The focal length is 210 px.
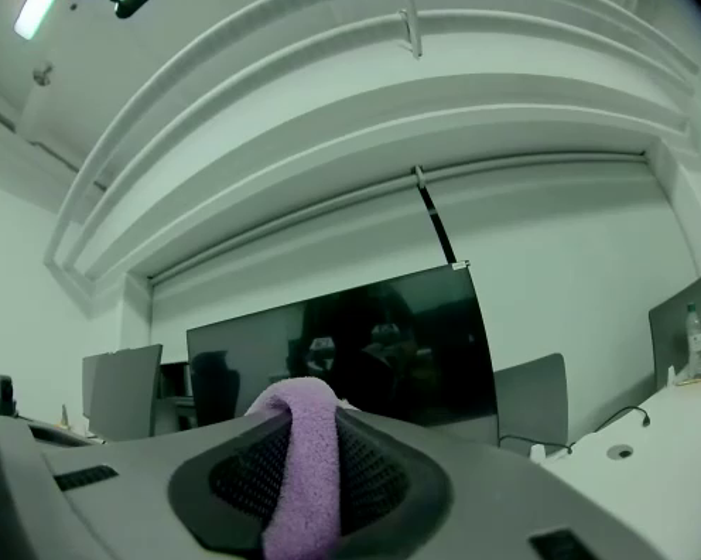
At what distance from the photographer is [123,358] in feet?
1.496

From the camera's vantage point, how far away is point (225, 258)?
3.507 ft

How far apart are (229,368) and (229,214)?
0.789m

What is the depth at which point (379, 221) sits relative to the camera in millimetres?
929

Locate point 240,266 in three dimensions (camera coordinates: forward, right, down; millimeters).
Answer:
(1022, -564, -79)

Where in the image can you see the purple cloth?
(298,504)

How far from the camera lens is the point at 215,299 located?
1001 mm

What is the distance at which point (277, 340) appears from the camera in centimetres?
39.3

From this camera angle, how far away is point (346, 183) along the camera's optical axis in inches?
36.42

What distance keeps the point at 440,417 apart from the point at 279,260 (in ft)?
2.923

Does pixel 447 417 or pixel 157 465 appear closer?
pixel 157 465

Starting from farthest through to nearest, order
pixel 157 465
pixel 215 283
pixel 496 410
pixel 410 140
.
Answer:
pixel 215 283 → pixel 410 140 → pixel 496 410 → pixel 157 465

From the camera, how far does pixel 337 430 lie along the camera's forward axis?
9.6 cm

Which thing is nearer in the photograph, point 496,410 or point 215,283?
point 496,410

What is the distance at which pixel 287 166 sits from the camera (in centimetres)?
84.5

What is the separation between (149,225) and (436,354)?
1.611m

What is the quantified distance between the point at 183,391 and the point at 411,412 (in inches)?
62.81

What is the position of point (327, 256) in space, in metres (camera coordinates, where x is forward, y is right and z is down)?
(0.929, -0.099, -0.102)
